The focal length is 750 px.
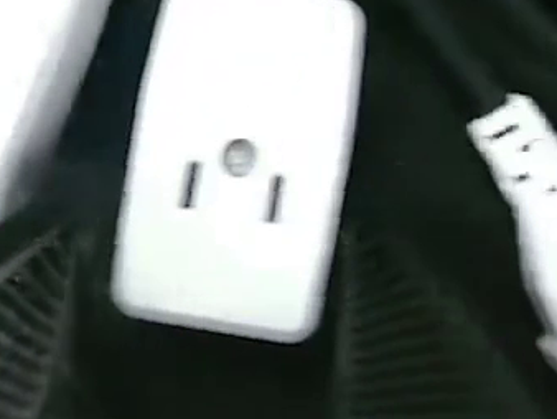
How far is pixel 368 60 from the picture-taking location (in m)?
0.120

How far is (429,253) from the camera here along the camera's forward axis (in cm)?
12.4

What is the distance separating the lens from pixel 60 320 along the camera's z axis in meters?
0.100

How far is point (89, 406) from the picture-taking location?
12.8 centimetres

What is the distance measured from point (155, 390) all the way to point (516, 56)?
0.079m

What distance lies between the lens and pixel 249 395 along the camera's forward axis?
0.127m

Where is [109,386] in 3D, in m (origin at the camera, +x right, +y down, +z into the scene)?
(-0.028, 0.030, 0.128)

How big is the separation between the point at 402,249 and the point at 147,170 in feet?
0.131

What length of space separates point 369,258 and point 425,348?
0.75 inches

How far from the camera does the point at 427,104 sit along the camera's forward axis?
0.397 feet

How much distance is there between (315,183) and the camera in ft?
0.340

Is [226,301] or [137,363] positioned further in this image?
[137,363]

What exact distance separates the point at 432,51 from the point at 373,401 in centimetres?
5.5

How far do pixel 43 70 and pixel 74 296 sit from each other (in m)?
0.033

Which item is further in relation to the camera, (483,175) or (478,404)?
(483,175)

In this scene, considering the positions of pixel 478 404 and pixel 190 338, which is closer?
pixel 478 404

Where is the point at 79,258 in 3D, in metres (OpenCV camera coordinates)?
(-0.030, 0.008, 0.114)

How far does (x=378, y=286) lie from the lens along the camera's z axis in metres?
0.109

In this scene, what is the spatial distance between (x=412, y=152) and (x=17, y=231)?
0.067 metres

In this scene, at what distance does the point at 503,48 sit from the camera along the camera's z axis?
0.118 meters

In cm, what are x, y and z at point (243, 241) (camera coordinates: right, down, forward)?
(-0.5, 0.4, 10.5)
